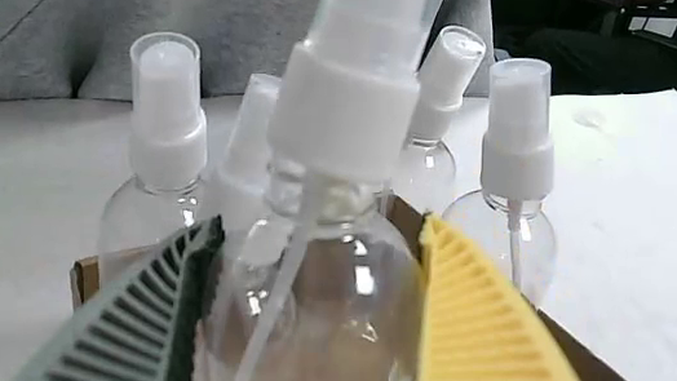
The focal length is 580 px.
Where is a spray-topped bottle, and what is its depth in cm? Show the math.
Location: (425, 172)
Edge pixels: (418, 210), (457, 26)
Span in pixels = √((457 − 418)² + (210 − 26)²) = 188 px
Physical span ≈ 7.4 cm
Depth = focal length × physical span ÷ span in pixels = 580 × 7.4 ÷ 188 = 22.8 cm
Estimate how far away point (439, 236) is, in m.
0.115
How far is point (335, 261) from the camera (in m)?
0.100
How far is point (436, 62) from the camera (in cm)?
20.6
